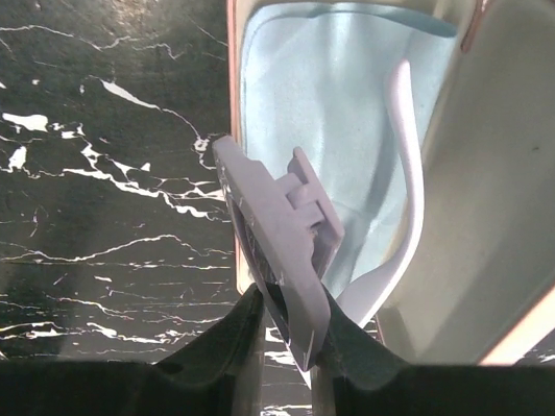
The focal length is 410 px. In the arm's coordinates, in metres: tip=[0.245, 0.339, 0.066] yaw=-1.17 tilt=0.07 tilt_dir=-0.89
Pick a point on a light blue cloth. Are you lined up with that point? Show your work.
Light blue cloth: at (319, 62)
Where the gripper would land: (280, 198)
Offset right in the image: about 0.013 m
Offset up in the image: about 0.064 m
Image right, in the arm's axes = (cos(yaw), sin(yaw)) = (cos(-1.17), sin(-1.17)) = (0.390, -0.921)
Image up, in the arm's axes = (-sin(yaw), cos(yaw)) = (0.921, 0.390)
Move = offset right * image right + offset up * image up = 0.013 * (0.390, -0.921) + 0.064 * (0.921, 0.390) = (0.064, 0.013) m
Target = tip + move = (0.245, 0.339) + (0.064, 0.013) = (0.309, 0.352) m
Distance to move = sqrt(0.064^2 + 0.013^2) = 0.065 m
Lined up (within 0.02 m)? 0.065 >= 0.02, so no
